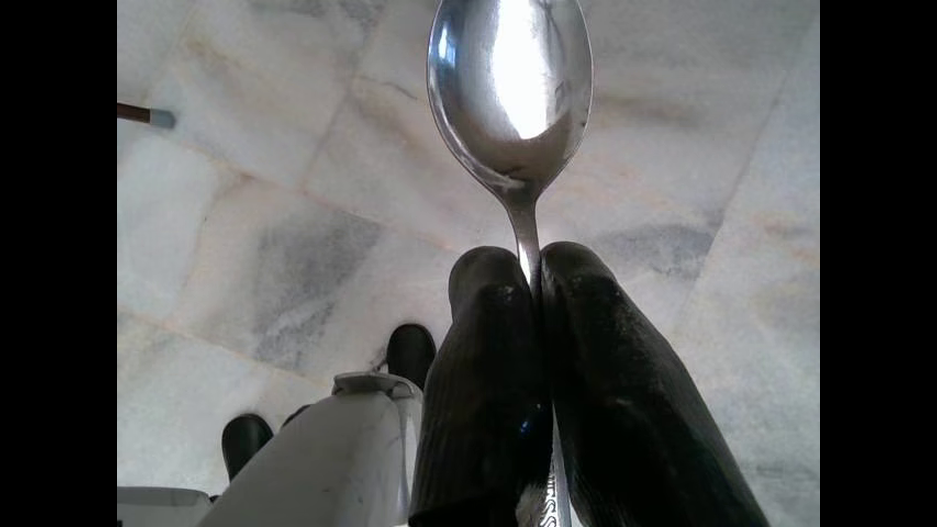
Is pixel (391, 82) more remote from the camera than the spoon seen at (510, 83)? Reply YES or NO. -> YES
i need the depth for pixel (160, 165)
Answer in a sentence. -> The depth of pixel (160, 165) is 26.0 inches.
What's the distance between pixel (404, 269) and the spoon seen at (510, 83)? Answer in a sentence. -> The real-world distance between pixel (404, 269) and the spoon seen at (510, 83) is approximately 22.1 inches.
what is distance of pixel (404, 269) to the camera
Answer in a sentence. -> The camera is separated from pixel (404, 269) by 25.8 inches.
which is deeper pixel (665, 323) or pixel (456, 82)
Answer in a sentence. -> Ranking pixel (665, 323) and pixel (456, 82) by depth, the farther comes out as pixel (665, 323).
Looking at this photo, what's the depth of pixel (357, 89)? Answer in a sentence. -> The camera is separated from pixel (357, 89) by 26.3 inches.
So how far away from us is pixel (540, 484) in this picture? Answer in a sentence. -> From the viewpoint of this photo, pixel (540, 484) is 2.5 inches away.
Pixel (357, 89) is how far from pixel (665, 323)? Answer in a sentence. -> From pixel (665, 323) to pixel (357, 89) it is 23.0 inches.
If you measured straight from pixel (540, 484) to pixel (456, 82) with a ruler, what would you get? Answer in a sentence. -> From pixel (540, 484) to pixel (456, 82) it is 3.5 inches.
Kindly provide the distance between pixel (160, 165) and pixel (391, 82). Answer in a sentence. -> distance from pixel (160, 165) to pixel (391, 82) is roughly 14.4 inches
